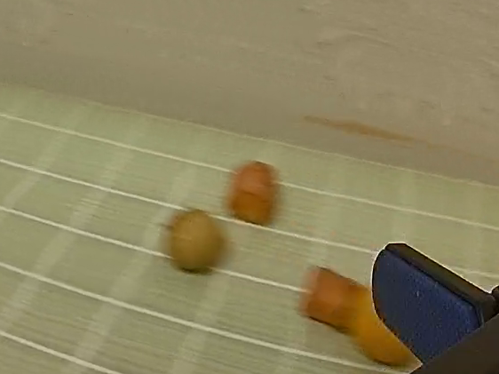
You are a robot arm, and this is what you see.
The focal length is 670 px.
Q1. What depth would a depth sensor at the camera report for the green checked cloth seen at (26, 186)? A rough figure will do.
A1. From the viewpoint of this photo, the green checked cloth seen at (26, 186) is 337 mm away.

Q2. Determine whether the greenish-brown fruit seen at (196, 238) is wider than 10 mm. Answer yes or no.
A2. yes

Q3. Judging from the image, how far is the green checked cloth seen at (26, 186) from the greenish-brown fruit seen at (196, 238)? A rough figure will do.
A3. The straight-line distance between the green checked cloth seen at (26, 186) and the greenish-brown fruit seen at (196, 238) is 103 mm.

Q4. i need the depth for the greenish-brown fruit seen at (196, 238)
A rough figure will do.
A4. The greenish-brown fruit seen at (196, 238) lies at roughly 278 mm from the camera.

